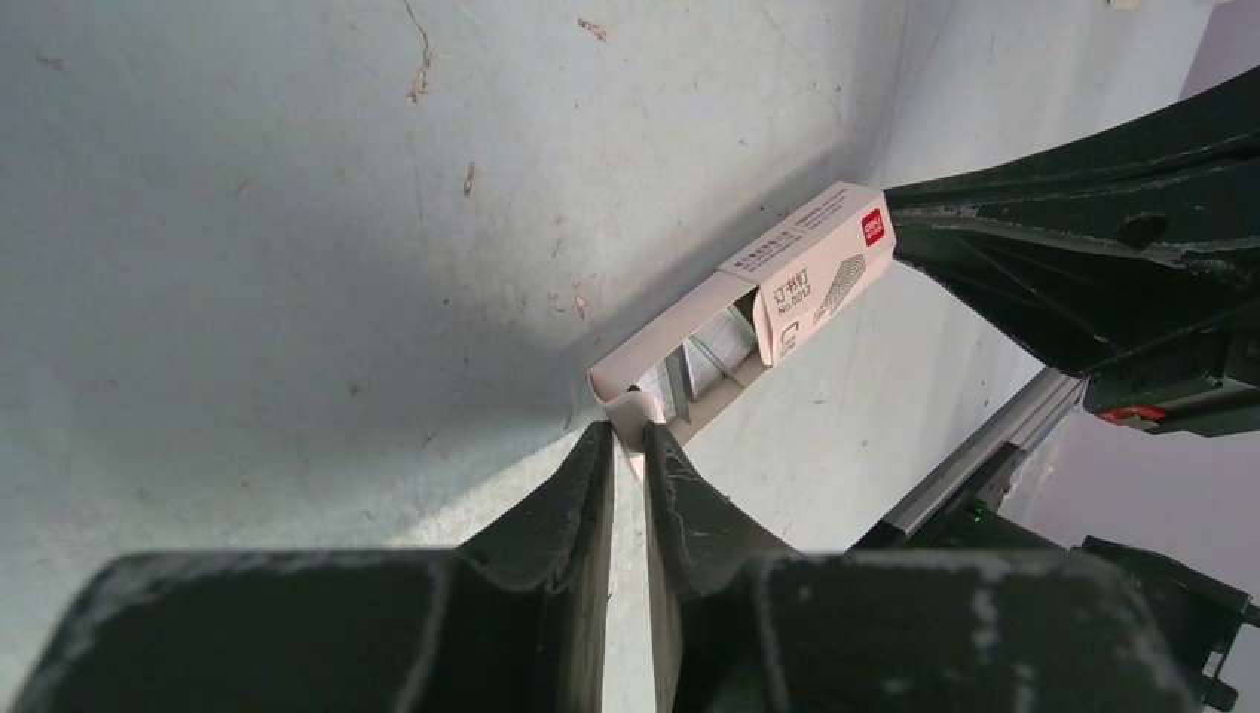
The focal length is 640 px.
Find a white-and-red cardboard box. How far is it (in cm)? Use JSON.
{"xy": [812, 263], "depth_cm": 16.5}
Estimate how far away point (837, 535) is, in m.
0.31
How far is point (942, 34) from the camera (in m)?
0.21
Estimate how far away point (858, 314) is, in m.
0.24
